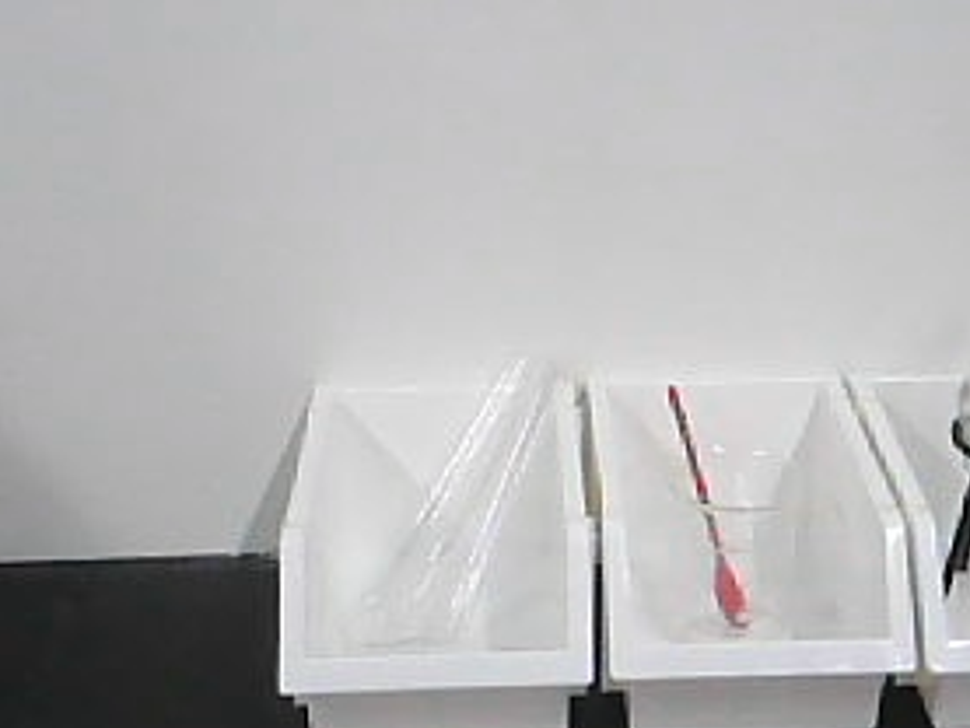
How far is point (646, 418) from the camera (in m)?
1.035
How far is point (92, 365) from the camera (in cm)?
101.0
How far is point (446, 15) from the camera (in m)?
0.943
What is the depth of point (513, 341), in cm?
101.9
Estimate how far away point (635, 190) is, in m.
0.990
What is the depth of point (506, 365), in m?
1.026
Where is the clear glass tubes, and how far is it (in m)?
(425, 582), 1.011 m
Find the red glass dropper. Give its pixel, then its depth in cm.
(730, 589), 98.8 cm
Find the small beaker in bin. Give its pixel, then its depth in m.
(751, 544), 0.998 m
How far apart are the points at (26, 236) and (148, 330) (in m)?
0.086
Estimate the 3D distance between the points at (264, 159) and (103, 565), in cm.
28.0
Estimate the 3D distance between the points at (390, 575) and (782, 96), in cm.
36.1
